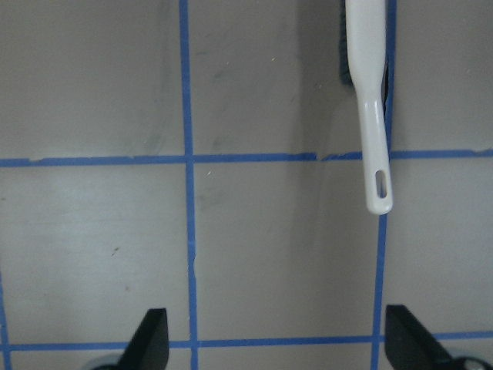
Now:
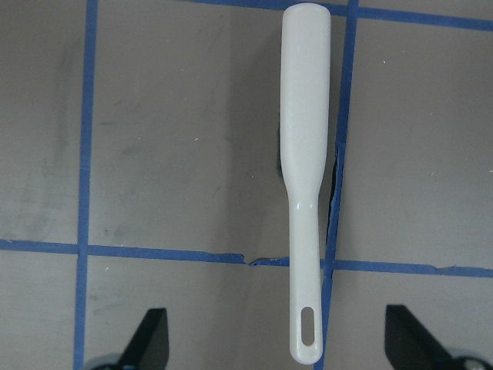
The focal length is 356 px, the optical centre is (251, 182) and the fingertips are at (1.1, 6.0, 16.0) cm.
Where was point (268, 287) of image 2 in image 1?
[337, 178]
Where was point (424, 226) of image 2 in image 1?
[463, 117]
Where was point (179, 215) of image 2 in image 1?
[263, 124]
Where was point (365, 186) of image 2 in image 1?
[412, 87]
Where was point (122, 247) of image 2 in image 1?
[220, 155]
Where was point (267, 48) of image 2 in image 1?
out of view
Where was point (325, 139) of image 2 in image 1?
[384, 41]
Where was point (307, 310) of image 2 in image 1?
[380, 172]
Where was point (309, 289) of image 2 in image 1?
[379, 157]
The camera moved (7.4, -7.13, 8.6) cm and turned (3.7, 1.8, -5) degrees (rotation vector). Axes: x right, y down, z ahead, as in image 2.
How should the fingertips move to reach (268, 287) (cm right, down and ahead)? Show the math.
Match in image 1: (337, 178)
Lens distortion: small
With the camera's turn undone = (337, 178) rotated by (-3.7, -1.8, 5) degrees = (324, 208)
Shift in y = 208 − 287 = -79 px
Pixels from centre = 208 − 182 = 26 px
Depth = (focal length × move down − pixels from centre × move ahead) ÷ shift = (356 × (-7.13) − 26 × 8.6) ÷ (-79) = (-2538.28 − 223.6) ÷ (-79) = -2761.88 ÷ (-79) = 35.0 cm
Right of the camera = (x − centre x) × depth ÷ focal length = (268 − 251) × 35.0 ÷ 356 = 1.7 cm
Down from the camera = (y − centre y) × depth ÷ focal length = (287 − 182) × 35.0 ÷ 356 = 10.3 cm
From the fingertips = (right, down, depth) − fingertips = (1.7, 10.3, 35.0) − (1.1, 6.0, 16.0) = (0.6, 4.3, 19.0) cm
Would closing now pinch that exact spot? no
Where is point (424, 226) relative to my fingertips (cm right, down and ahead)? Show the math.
Match in image 1: (463, 117)
Lens distortion: small
With the camera's turn undone = (463, 117) rotated by (-3.7, -1.8, 5) degrees = (450, 159)
Shift in y = 159 − 226 = -67 px
Pixels from centre = 159 − 182 = -23 px
Depth = (focal length × move down − pixels from centre × move ahead) ÷ shift = (356 × (-7.13) − (-23) × 8.6) ÷ (-67) = (-2538.28 − (-197.8)) ÷ (-67) = -2340.48 ÷ (-67) = 34.9 cm
Right of the camera = (x − centre x) × depth ÷ focal length = (424 − 251) × 34.9 ÷ 356 = 17.0 cm
Down from the camera = (y − centre y) × depth ÷ focal length = (226 − 182) × 34.9 ÷ 356 = 4.3 cm
From the fingertips = (right, down, depth) − fingertips = (17.0, 4.3, 34.9) − (1.1, 6.0, 16.0) = (15.9, -1.7, 18.9) cm
Would closing now pinch that exact spot? no
